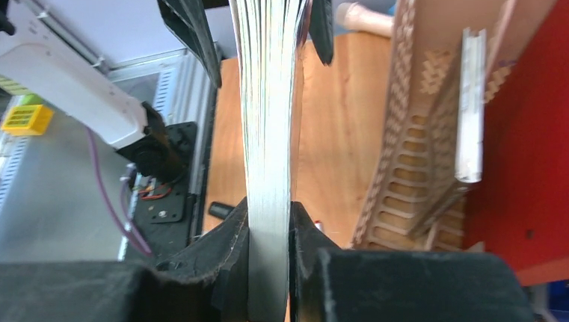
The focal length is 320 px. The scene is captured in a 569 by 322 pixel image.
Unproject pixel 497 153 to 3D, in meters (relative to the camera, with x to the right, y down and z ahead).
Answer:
(0.229, -0.008, 0.341)

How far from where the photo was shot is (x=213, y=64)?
8.53 inches

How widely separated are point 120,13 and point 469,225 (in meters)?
0.734

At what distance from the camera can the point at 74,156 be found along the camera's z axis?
0.691m

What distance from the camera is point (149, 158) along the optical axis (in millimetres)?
493

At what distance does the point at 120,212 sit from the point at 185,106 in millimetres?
241

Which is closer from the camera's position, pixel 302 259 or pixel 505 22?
pixel 302 259

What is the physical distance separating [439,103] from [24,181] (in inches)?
32.97

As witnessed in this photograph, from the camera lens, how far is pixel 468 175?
237 millimetres

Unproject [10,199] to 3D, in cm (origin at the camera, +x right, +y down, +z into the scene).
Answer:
(-59.4, 8.3, 68.9)

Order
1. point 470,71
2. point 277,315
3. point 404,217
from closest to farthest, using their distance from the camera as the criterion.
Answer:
point 277,315 → point 470,71 → point 404,217

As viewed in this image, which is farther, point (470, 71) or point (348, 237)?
point (348, 237)

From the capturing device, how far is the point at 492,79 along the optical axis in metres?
0.383

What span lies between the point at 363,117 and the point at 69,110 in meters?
0.419

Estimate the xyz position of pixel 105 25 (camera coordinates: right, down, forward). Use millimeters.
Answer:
(-381, -289, 686)

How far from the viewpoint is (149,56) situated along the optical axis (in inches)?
29.82

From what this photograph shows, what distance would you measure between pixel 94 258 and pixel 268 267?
0.585 meters

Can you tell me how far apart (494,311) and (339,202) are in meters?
0.462

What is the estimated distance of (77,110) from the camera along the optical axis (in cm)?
38.7

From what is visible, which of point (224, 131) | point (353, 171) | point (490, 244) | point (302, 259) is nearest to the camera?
point (302, 259)

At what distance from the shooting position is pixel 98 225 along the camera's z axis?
1.942ft

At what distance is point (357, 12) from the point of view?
1.958ft

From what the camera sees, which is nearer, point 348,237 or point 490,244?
point 490,244
